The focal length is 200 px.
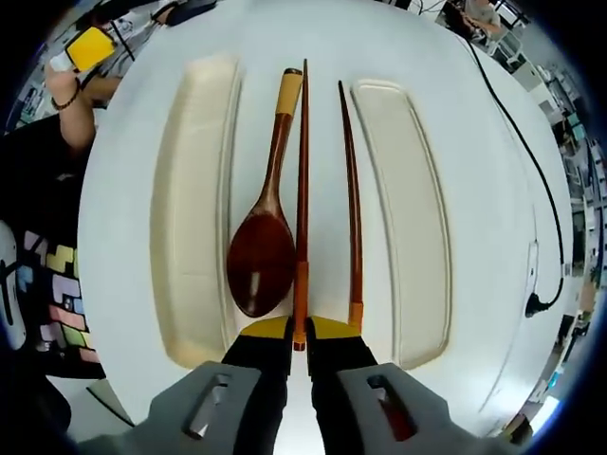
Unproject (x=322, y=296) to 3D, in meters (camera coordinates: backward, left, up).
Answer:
(-0.119, -0.013, -0.043)

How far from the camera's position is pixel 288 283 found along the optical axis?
11.0 centimetres

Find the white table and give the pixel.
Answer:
(484, 171)

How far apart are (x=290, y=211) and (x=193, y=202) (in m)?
0.066

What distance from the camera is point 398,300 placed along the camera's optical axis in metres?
0.119

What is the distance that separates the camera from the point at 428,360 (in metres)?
0.112

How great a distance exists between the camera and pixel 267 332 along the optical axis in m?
0.082

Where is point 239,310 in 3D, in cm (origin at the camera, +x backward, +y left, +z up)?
(-11.6, 4.0, -5.4)

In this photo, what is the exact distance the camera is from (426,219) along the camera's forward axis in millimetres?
124

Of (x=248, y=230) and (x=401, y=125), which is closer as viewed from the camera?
(x=248, y=230)

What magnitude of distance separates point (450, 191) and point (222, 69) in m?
0.222

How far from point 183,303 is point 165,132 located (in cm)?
13.8

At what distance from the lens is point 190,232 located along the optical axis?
0.389 ft

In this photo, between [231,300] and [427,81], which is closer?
[231,300]

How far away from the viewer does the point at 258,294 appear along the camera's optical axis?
3.98 inches

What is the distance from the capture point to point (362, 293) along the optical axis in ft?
0.390

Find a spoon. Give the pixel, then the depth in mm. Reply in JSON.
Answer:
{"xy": [262, 246], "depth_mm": 105}

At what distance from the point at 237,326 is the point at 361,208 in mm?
113
